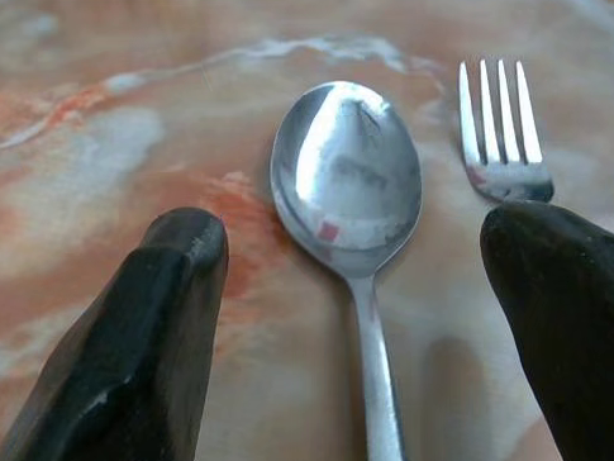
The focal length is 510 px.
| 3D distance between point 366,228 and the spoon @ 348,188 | 1.2 cm |
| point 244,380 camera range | 11.2 cm |
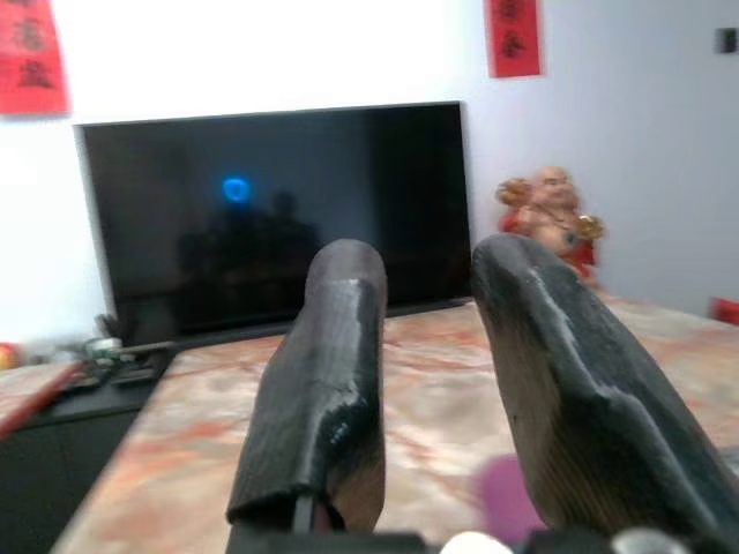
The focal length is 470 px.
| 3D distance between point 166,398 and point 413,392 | 35.8 cm |
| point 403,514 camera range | 36.8 cm |
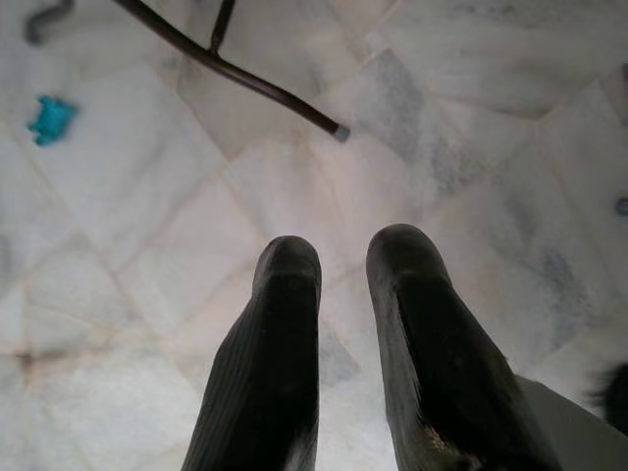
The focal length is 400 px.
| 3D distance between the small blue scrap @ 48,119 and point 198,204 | 38.8 cm |
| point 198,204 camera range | 71.1 cm |
